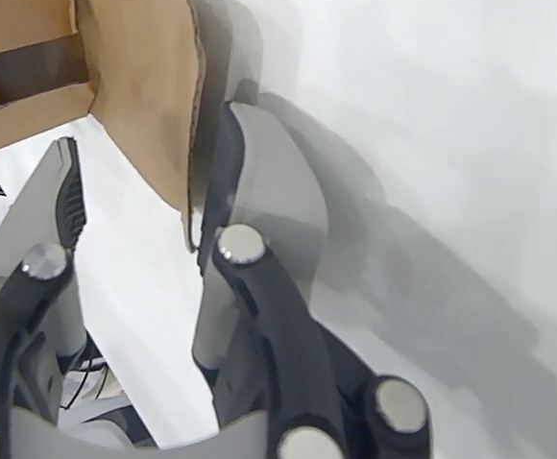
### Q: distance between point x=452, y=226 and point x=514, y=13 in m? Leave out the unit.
0.037

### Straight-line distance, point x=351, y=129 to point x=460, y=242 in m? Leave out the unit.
0.028

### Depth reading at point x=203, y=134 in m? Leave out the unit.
0.135

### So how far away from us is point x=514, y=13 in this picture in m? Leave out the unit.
0.064

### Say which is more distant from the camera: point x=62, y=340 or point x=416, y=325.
point x=416, y=325

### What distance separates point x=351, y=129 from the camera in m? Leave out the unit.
0.095

